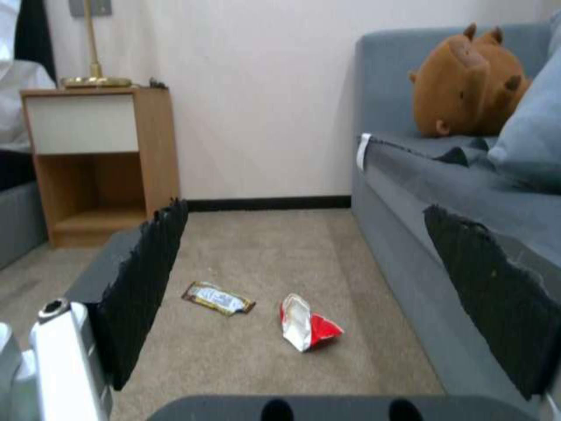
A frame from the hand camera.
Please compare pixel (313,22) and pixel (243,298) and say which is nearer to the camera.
pixel (243,298)
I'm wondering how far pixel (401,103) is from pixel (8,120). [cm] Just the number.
144.4
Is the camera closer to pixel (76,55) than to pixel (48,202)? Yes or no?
No.
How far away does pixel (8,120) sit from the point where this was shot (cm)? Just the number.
99.1
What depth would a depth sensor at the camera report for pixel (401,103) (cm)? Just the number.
111.6
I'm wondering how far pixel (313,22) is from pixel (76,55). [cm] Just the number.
105.3
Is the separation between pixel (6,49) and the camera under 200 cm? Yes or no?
Yes.
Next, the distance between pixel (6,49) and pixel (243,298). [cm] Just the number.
110.5
